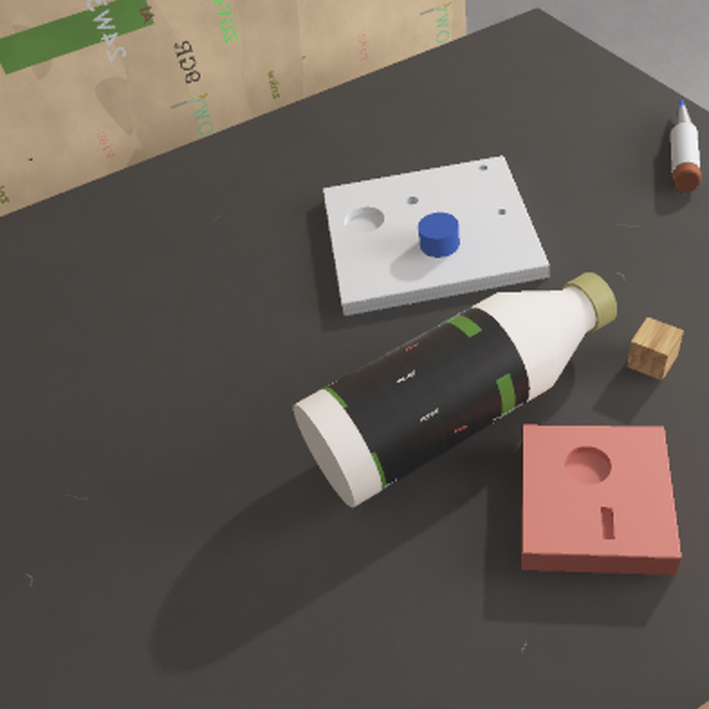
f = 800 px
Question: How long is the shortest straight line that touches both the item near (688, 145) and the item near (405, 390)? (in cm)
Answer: 13.4 centimetres

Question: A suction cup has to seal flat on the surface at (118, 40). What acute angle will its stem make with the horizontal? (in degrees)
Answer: 0°

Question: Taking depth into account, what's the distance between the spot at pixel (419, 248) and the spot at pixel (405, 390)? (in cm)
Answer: 15.9 centimetres

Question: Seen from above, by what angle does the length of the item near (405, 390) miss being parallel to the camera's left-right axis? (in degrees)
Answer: 31°

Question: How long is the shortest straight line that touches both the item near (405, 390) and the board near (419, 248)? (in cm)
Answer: 4.2 centimetres

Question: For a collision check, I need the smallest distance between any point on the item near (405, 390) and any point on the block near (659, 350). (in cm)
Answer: 1.4 centimetres

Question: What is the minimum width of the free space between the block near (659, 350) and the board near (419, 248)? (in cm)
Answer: 7.4 centimetres

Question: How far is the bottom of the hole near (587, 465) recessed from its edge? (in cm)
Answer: 0.5 centimetres

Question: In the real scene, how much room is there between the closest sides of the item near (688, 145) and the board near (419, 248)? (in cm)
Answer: 9.9 centimetres

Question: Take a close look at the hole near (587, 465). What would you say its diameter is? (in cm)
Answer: 2.2 centimetres

